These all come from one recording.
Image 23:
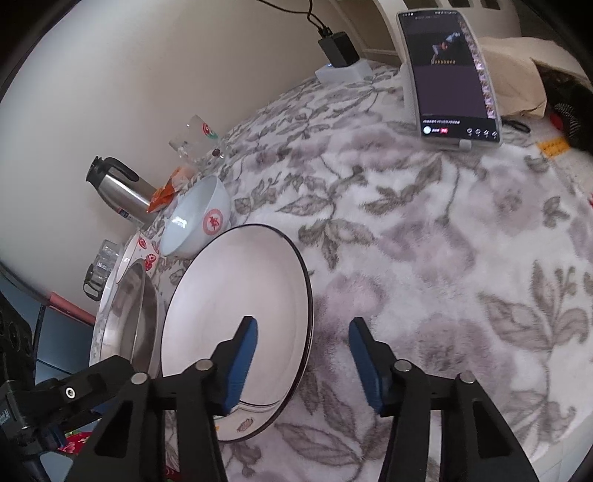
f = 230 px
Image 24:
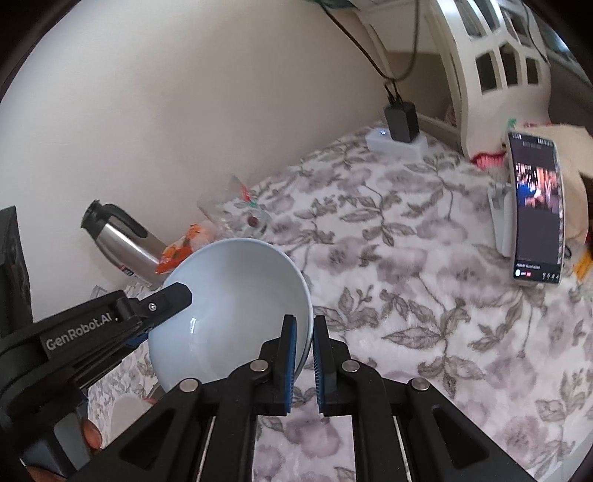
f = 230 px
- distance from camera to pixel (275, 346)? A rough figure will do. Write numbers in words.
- nine centimetres
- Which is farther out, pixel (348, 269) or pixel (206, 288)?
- pixel (348, 269)
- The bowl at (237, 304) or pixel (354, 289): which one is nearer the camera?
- the bowl at (237, 304)
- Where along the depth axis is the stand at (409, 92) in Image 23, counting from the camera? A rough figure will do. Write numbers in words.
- fifteen centimetres
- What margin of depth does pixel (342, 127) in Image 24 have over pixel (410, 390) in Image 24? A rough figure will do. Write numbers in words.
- forty-two centimetres
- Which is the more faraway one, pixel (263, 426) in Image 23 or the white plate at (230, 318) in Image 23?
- the white plate at (230, 318) in Image 23
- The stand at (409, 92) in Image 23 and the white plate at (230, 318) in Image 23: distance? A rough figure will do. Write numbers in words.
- twenty-six centimetres
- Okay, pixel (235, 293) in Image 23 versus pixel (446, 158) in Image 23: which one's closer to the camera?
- pixel (446, 158) in Image 23
